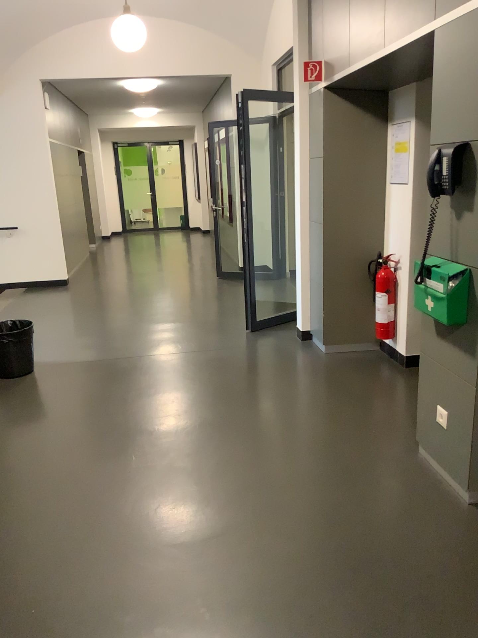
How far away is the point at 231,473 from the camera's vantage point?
275 centimetres

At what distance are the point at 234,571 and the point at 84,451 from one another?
1300mm

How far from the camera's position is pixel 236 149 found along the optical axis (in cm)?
482

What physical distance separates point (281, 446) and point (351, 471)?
0.44 metres

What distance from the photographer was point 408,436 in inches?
119

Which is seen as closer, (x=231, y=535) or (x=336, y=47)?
(x=231, y=535)

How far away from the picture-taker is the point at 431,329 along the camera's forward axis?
2484 millimetres

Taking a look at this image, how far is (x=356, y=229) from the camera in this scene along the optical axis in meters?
4.22

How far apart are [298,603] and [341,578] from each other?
0.21 meters

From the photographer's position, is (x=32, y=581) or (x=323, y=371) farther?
(x=323, y=371)

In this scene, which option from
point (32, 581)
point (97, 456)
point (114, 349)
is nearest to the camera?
point (32, 581)

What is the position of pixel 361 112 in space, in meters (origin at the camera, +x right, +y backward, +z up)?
(0.93, -3.99, 1.50)

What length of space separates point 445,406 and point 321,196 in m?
2.17

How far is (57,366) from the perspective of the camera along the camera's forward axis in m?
4.39

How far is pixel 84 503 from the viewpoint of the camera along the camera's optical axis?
100 inches

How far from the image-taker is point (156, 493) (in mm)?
2594

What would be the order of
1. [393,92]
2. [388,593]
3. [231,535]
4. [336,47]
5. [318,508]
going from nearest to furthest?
[388,593], [231,535], [318,508], [336,47], [393,92]

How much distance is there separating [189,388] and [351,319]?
1.50m

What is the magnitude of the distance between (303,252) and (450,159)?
2333 mm

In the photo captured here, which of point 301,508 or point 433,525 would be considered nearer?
point 433,525

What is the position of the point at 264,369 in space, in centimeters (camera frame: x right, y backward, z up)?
(21, -419, -45)

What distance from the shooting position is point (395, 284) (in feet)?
13.5

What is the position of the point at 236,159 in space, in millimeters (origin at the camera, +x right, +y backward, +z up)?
(-13, -4832, 1390)
